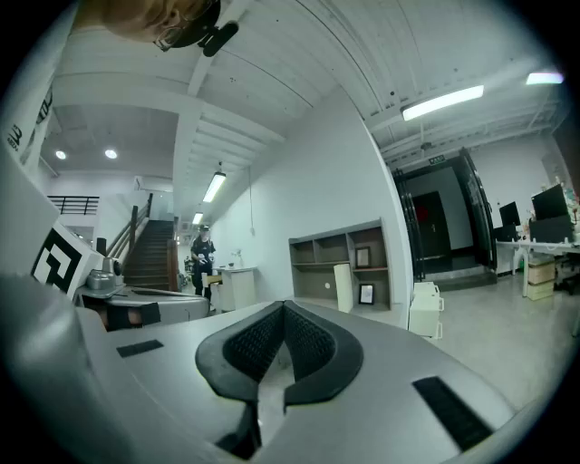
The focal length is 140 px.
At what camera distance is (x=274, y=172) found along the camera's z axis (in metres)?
1.77

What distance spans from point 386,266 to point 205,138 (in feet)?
8.13

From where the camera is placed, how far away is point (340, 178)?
1.09 m

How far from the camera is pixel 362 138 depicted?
0.93 m

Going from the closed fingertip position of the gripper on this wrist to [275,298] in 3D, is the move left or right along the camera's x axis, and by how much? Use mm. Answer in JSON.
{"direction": "left", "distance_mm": 165}

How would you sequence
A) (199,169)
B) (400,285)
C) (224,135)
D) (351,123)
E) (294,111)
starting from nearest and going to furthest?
1. (400,285)
2. (351,123)
3. (294,111)
4. (224,135)
5. (199,169)

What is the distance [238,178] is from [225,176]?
2.179ft

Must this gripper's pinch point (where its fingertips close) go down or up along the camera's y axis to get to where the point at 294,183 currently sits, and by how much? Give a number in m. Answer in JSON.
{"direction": "up", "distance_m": 0.614}

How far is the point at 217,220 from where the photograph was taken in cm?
357.8

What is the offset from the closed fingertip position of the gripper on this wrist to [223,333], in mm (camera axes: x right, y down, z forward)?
(-26, -2, -50)

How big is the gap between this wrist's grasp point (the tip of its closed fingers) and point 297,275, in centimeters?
130.1

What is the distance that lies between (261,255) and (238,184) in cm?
160.6

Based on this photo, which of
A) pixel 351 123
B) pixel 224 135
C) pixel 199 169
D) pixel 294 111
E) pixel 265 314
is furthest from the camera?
pixel 199 169

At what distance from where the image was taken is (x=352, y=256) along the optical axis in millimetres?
939

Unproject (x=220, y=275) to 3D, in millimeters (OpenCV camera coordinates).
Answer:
(-1118, 691, 2083)

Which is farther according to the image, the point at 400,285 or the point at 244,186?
the point at 244,186

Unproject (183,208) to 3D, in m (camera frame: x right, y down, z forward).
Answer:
(-3.055, -0.717, 3.398)

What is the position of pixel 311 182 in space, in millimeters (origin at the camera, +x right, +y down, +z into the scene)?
(231, -511, 1316)

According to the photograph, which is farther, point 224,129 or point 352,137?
point 224,129

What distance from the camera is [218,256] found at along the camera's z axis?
345.1 cm

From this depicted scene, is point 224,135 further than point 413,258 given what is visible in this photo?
No

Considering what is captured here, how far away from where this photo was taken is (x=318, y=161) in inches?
49.30

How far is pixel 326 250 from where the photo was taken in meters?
1.18

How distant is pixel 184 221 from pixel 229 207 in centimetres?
207.9

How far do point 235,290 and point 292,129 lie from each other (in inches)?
85.61

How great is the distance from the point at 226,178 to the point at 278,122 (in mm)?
1629

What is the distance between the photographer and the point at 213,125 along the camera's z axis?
1335mm
